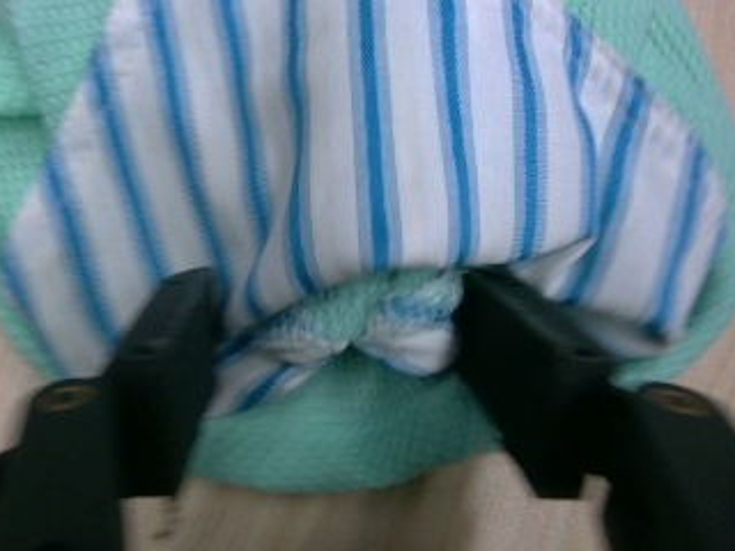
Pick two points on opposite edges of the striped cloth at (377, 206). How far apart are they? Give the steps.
Physical size ≈ 13.0 cm
Endpoints: (24, 206), (722, 206)
Size in the image = 722 - 24 = 698 px
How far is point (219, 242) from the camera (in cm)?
9.4
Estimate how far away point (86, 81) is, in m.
0.095
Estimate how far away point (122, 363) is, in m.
0.067
